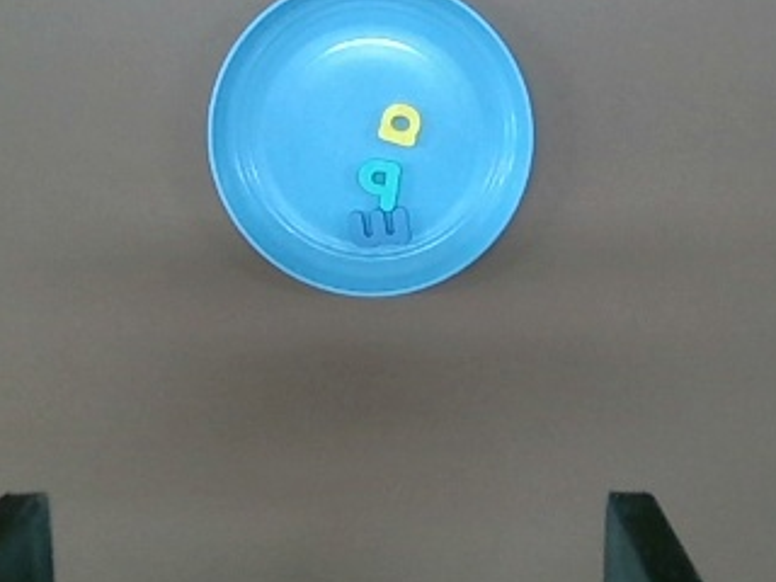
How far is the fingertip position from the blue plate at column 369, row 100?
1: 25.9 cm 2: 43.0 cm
2
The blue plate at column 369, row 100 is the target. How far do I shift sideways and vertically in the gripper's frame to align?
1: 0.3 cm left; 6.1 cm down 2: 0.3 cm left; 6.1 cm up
2
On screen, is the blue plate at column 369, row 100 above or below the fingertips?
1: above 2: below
1
